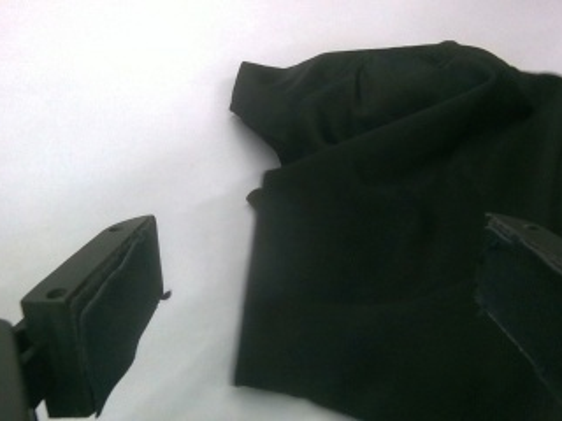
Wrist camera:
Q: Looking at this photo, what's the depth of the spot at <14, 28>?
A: around 24.0 cm
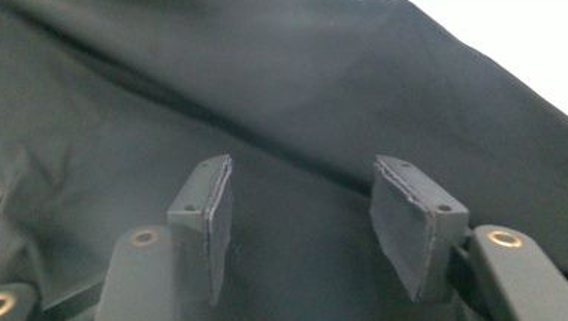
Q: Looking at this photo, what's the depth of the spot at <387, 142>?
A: around 18.8 cm
